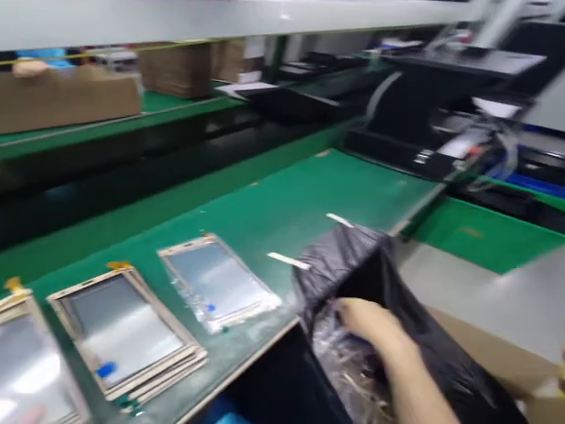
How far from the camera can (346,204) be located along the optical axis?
35.03 inches

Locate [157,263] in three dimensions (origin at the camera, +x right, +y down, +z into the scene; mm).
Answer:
(-221, 123, 515)

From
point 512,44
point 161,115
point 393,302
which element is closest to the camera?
point 393,302

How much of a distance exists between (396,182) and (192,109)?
0.905 metres

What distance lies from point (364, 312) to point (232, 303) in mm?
188

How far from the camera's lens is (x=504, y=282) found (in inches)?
75.72

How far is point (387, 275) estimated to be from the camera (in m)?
0.731

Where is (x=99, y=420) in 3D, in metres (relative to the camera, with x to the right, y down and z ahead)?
(-0.204, 0.316, 0.306)

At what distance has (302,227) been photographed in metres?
0.748

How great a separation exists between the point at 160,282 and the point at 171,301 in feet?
0.160

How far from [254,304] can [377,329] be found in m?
0.168

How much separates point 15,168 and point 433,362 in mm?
1303

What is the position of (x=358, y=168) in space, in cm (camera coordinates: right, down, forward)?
(20.8, -17.1, 101.7)

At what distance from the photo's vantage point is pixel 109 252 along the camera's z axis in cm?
50.5

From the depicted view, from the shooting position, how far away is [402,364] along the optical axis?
0.417 meters

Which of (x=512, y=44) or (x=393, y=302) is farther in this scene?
(x=512, y=44)

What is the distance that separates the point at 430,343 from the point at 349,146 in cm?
73.5

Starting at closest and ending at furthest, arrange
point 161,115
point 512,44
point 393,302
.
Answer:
point 393,302 < point 161,115 < point 512,44

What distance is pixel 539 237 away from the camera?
1934 millimetres

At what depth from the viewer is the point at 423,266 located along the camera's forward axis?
1779mm

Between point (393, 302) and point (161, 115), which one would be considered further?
point (161, 115)

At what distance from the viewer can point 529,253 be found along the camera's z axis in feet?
6.417
